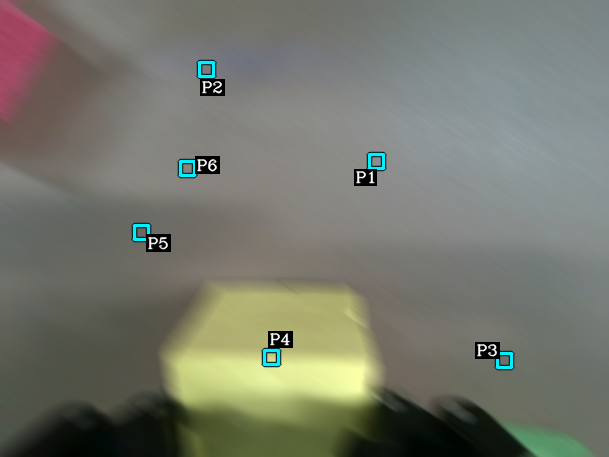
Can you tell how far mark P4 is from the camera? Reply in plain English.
It's 10.2cm away.
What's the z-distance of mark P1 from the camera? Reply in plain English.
Mark P1 sits about 16.3cm away.
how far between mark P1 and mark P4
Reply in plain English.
Just about 9.8cm.
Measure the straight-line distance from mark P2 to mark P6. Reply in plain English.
Best guess: 4.3cm.
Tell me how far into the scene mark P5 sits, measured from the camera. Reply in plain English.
16.6cm, roughly.
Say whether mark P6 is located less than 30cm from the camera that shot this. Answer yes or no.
yes
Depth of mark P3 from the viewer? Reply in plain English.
It's roughly 17.9cm from the lens.
